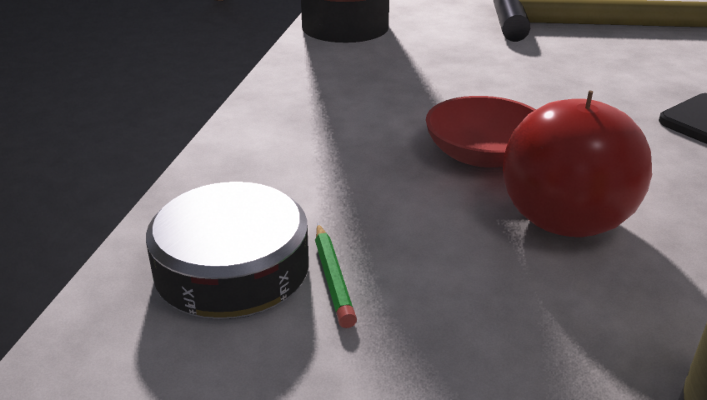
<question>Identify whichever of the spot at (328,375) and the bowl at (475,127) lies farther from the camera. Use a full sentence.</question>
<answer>Of the spot at (328,375) and the bowl at (475,127), the camera is farther from the bowl at (475,127).</answer>
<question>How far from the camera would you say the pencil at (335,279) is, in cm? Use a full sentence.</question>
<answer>Seen from the camera, the pencil at (335,279) lies at a depth of 38.1 cm.</answer>
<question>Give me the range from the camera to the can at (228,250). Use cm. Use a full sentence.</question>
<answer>The can at (228,250) sits 35.9 cm from the camera.</answer>
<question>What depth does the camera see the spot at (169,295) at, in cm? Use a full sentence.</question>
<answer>The distance from the camera to the spot at (169,295) is 36.6 cm.</answer>
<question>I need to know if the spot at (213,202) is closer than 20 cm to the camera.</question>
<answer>no</answer>
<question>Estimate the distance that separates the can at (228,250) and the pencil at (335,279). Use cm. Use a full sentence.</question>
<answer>As the crow flies, the can at (228,250) to the pencil at (335,279) is 6.0 cm.</answer>
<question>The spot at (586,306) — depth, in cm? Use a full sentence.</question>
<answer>The spot at (586,306) sits 37.7 cm from the camera.</answer>
